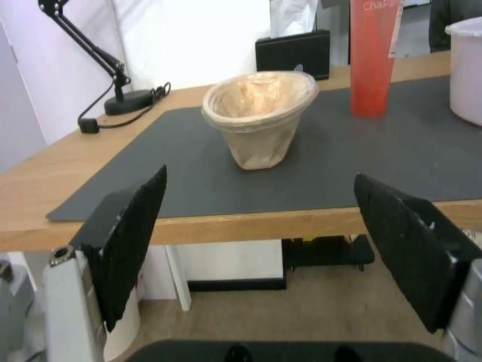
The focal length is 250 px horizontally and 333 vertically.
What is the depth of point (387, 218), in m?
0.099
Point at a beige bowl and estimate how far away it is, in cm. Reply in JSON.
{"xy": [258, 118], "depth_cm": 25.2}
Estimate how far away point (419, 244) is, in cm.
8.3
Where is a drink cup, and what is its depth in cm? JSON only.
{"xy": [374, 56], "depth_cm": 37.0}
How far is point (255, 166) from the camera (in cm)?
31.7
